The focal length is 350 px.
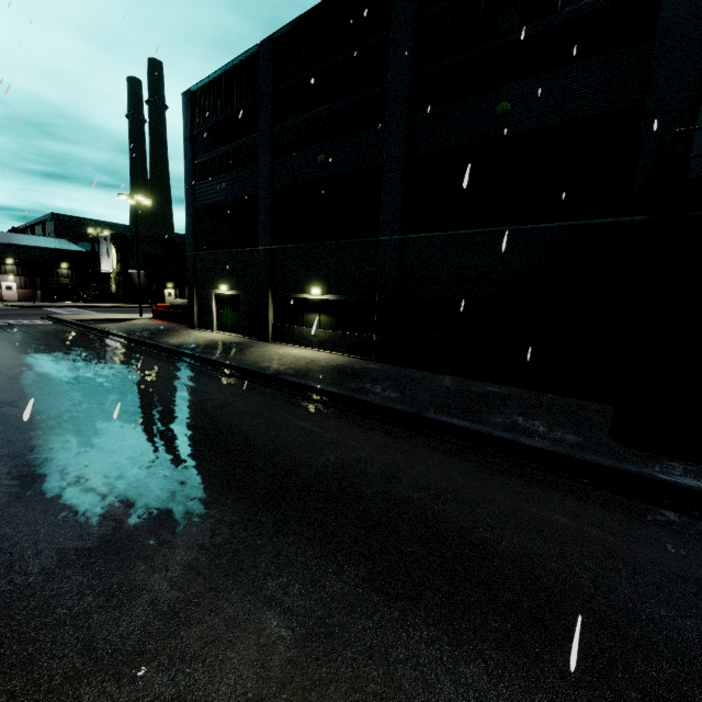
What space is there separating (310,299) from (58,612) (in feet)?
50.1

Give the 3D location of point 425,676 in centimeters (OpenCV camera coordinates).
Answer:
(57, 249, 269)

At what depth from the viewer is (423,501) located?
5.01 metres

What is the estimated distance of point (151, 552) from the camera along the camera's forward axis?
3828 millimetres

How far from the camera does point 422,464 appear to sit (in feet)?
20.1

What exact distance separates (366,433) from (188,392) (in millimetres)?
5502

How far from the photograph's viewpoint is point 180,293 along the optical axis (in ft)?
188

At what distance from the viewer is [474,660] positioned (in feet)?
9.26

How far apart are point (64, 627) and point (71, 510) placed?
6.35 feet

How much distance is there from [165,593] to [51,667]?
0.85 m

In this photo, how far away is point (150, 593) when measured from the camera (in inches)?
130

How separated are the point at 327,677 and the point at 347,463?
3.45 m

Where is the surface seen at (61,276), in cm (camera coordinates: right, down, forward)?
(-4315, -1105, 5241)

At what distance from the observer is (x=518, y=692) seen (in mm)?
2605

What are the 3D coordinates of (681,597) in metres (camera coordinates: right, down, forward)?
(3.33, 2.48, 3.54)

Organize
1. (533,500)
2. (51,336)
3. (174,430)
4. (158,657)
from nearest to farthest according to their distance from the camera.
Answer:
(158,657) → (533,500) → (174,430) → (51,336)

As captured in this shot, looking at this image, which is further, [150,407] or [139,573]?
[150,407]

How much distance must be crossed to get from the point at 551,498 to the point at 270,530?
4088mm

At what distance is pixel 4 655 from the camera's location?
107 inches

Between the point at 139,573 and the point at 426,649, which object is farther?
the point at 139,573

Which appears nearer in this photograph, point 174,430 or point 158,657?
point 158,657

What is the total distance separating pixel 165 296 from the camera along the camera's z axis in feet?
182

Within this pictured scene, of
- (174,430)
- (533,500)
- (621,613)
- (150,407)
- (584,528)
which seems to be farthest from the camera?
(150,407)
